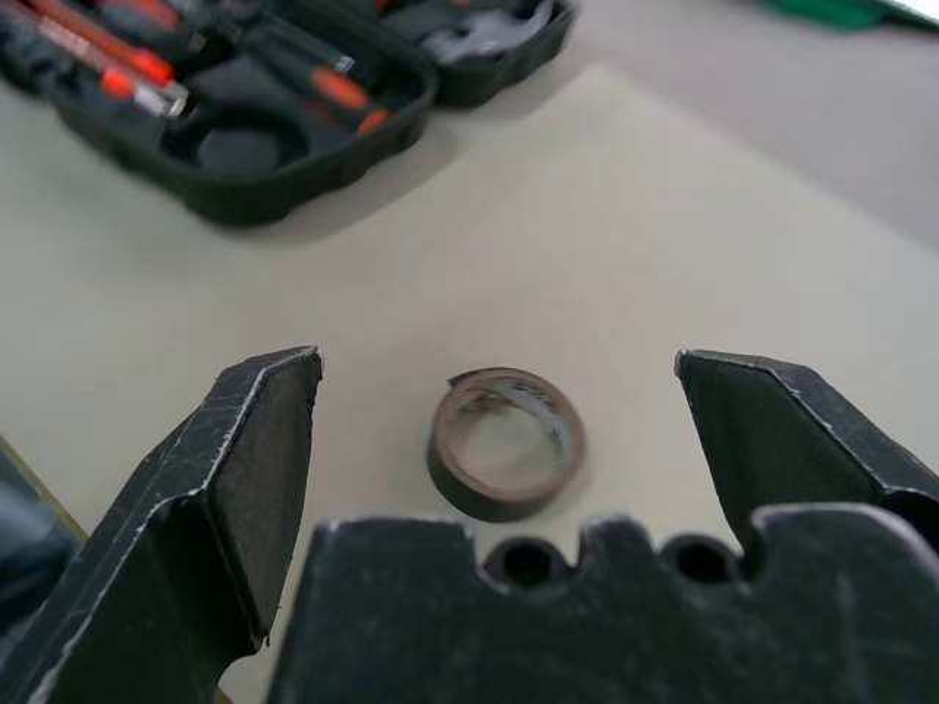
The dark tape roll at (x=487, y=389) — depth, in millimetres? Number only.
204

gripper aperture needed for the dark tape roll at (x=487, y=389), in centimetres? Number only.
5.1

